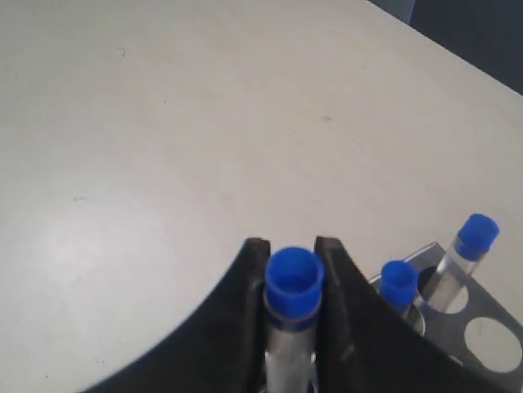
The longest visible dimension of the blue-capped tube seen at (471, 243) is 1.7 inches.
Looking through the camera, the blue-capped tube seen at (471, 243) is about 6.8 inches away.
